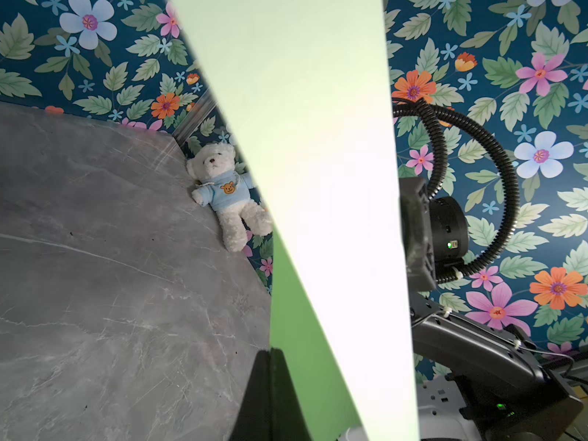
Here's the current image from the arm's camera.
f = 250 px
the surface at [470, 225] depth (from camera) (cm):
60.6
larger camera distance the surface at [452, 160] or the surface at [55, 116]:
surface at [452, 160]
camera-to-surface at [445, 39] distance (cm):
56.4
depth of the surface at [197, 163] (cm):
71.3
